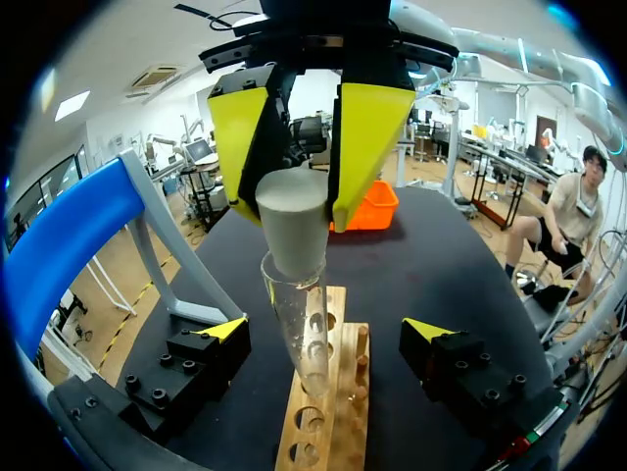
pixel <409, 263> depth estimate (centimeters): 35.1
pixel <381, 347> camera distance (centimeters): 23.3
pixel <432, 192>/pixel <390, 331> farther from lens: pixel <432, 192>
pixel <469, 221> z-depth (centimeters): 183.0
pixel <211, 216> range from camera (centimeters): 209.8
pixel <481, 118> distance to camera (centimeters): 344.2
pixel <432, 192> to pixel <409, 263> straight line (centimeters): 37.9
pixel <481, 118>–pixel <469, 221> distance (centimeters): 426.4
